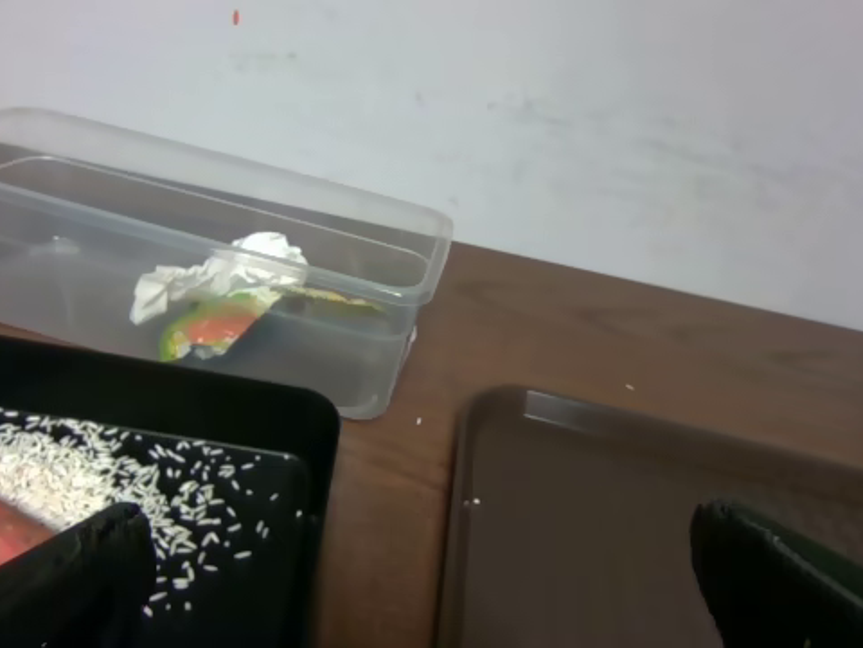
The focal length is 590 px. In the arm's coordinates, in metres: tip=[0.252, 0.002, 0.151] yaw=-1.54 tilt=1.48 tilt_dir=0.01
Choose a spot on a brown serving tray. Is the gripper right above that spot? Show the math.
Brown serving tray: pixel (585, 477)
Spot straight below the gripper: below the picture
Error right in the picture ≈ 0.140 m
Error up in the picture ≈ 0.190 m
Picture right, in the arm's axes = (cos(yaw), sin(yaw)) = (cos(-1.54), sin(-1.54)) = (0.031, -1.000)
Picture up, in the arm's axes = (-sin(yaw), cos(yaw)) = (1.000, 0.031)
Move = error right · picture right + error up · picture up = 0.140 · (0.031, -1.000) + 0.190 · (1.000, 0.031) = (0.194, -0.134) m
Goal = tip + move = (0.252, 0.002) + (0.194, -0.134) = (0.446, -0.132) m
Distance to move = √(0.194² + (-0.134)²) = 0.236 m
Lined up (within 0.02 m)? 0.236 ≥ 0.02, so no
